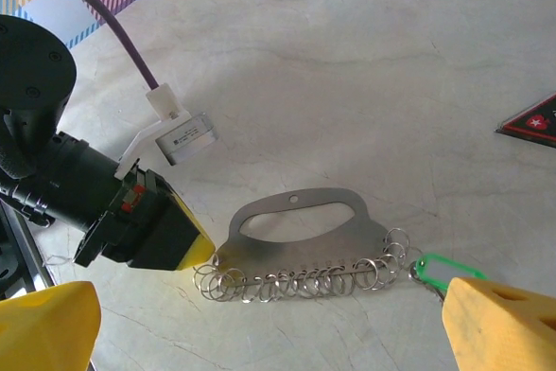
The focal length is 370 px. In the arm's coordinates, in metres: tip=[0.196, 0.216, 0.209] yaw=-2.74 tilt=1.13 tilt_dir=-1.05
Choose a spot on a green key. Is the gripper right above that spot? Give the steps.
Green key: pixel (447, 268)
Spot straight below the gripper: below the picture
Error right in the picture ≈ 0.082 m
Error up in the picture ≈ 0.073 m
Picture right, in the arm's axes = (cos(yaw), sin(yaw)) = (cos(-2.74), sin(-2.74)) = (-0.920, -0.391)
Picture up, in the arm's axes = (-sin(yaw), cos(yaw)) = (0.391, -0.920)
Move = error right × picture right + error up × picture up = 0.082 × (-0.920, -0.391) + 0.073 × (0.391, -0.920) = (-0.047, -0.099) m
New position = tip + move = (0.196, 0.216) + (-0.047, -0.099) = (0.149, 0.117) m
Length of the move = √((-0.047)² + (-0.099)²) = 0.110 m
Lined up (within 0.02 m)? 0.110 ≥ 0.02, so no
